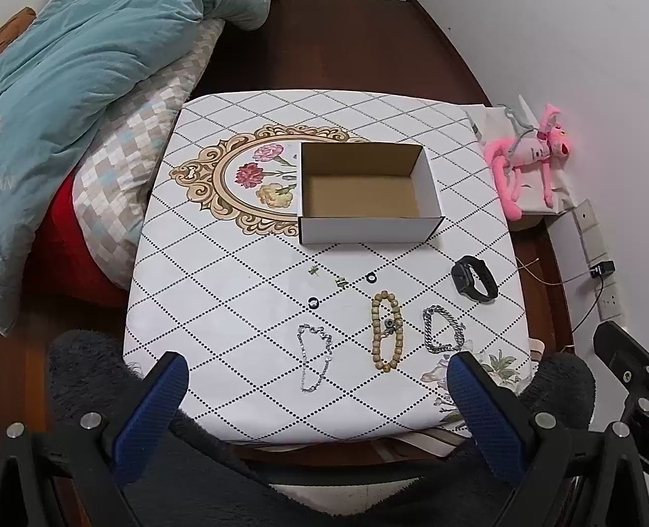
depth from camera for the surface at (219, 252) 40.1 centimetres
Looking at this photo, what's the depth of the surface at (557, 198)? 76.5 centimetres
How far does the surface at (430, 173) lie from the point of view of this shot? 38.4 centimetres
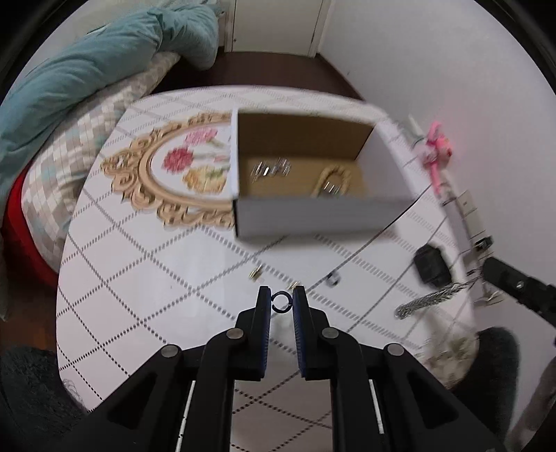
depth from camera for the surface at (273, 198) 15.1 centimetres
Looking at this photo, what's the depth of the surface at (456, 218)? 63.3 centimetres
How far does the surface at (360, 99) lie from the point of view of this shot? 116.3 centimetres
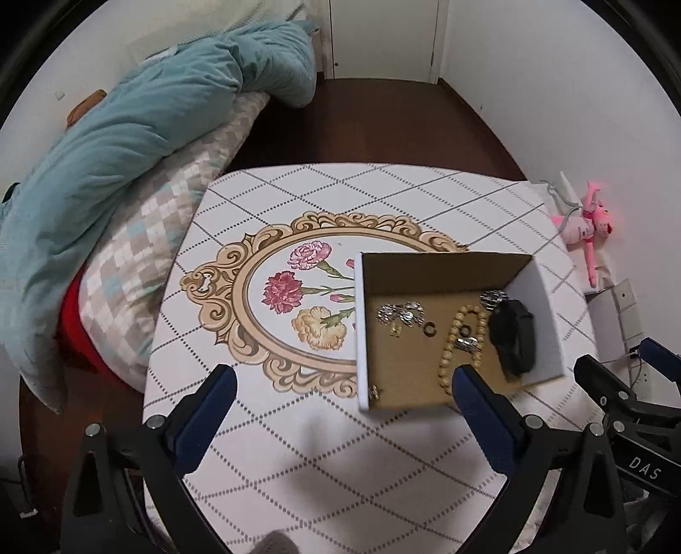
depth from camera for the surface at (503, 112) 91.5 centimetres
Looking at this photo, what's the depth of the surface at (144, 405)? 20.6 centimetres
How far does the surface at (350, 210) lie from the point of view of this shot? 31.5 centimetres
